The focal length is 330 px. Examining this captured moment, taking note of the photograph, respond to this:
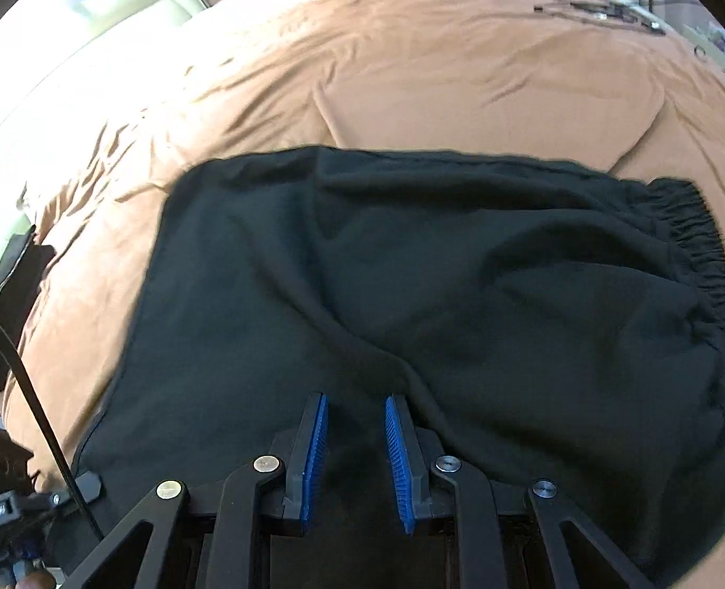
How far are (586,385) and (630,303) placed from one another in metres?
0.048

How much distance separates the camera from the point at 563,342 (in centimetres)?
13.2

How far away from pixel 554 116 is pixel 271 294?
24.6 cm

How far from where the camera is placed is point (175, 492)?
6.1cm

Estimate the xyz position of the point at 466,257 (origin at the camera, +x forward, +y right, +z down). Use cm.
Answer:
(15.3, 5.0, -1.8)

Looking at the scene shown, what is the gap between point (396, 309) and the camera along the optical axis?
149 mm

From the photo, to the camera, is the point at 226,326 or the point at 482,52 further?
the point at 482,52

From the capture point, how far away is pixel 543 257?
0.148 metres

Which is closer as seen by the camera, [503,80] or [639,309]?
[639,309]

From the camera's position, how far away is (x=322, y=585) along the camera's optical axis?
10.3 cm

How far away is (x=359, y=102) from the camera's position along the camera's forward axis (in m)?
0.265

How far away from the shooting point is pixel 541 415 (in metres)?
0.118

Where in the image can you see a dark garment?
[7,292]

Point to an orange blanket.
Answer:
[465, 70]

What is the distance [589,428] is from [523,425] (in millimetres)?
32

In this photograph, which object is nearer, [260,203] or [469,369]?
[469,369]

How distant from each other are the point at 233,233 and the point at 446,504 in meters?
0.194

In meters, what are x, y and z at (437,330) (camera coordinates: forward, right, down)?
(0.143, 0.033, 0.015)

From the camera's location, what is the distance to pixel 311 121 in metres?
0.271
